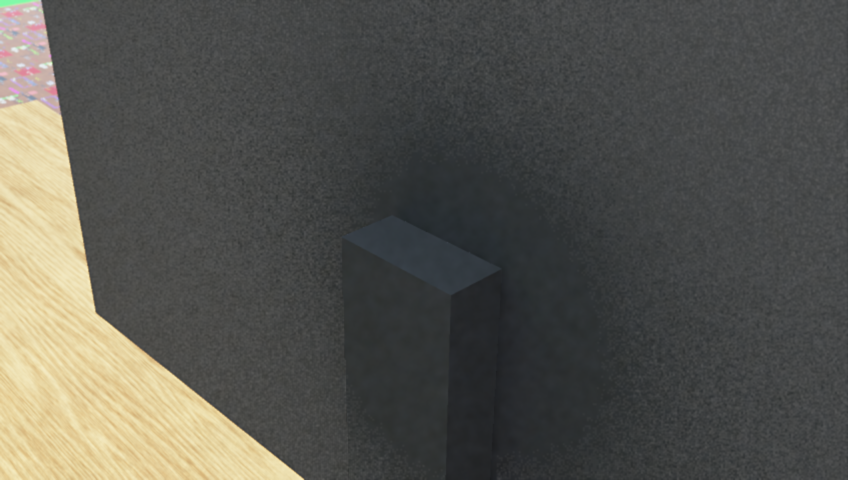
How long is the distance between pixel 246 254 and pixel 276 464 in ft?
0.803

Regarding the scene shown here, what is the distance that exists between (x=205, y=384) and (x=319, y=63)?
0.239 metres

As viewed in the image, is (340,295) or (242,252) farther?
(242,252)

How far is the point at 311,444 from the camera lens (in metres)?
0.480

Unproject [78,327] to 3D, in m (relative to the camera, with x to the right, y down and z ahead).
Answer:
(-0.281, 0.071, 0.804)

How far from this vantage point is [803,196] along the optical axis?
0.249m

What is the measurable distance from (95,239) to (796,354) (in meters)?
0.441

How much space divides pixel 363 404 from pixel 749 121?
0.631 ft

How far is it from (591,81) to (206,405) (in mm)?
506

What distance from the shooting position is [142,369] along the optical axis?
29.70 inches

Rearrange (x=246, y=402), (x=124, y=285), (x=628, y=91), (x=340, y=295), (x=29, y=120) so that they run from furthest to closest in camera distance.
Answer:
(x=29, y=120)
(x=124, y=285)
(x=246, y=402)
(x=340, y=295)
(x=628, y=91)

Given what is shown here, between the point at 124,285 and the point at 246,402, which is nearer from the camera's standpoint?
the point at 246,402

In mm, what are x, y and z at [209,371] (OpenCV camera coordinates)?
(-116, 71, 537)

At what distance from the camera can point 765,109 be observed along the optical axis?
0.815 ft

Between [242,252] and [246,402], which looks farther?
[246,402]

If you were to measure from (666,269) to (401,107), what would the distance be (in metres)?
0.114

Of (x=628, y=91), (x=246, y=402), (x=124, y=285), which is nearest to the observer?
(x=628, y=91)

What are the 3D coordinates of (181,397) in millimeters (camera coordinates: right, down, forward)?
(-178, 115, 725)

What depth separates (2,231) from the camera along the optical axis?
94.7 cm

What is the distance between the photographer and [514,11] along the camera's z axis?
297mm

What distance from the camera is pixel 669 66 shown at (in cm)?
26.5

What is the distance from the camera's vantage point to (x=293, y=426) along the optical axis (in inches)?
19.20

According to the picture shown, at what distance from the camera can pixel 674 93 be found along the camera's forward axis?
0.266m
